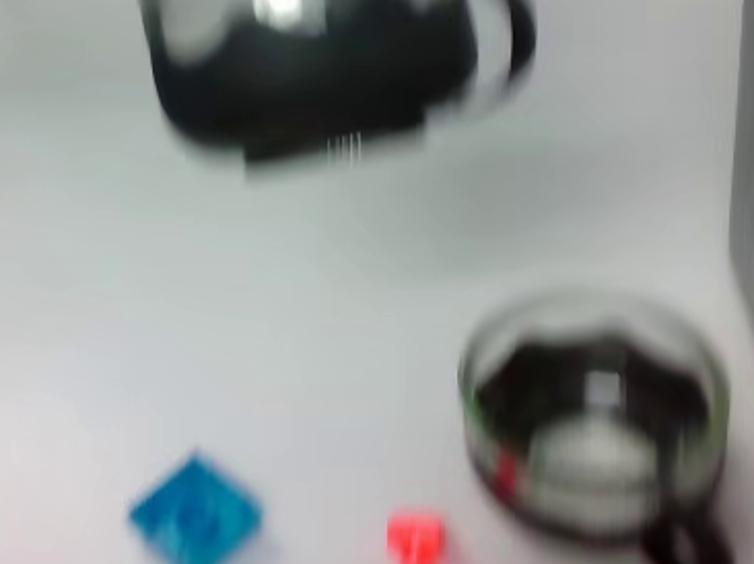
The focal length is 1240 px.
the blue block width across: 32 millimetres
the blue block distance from lens: 403 millimetres
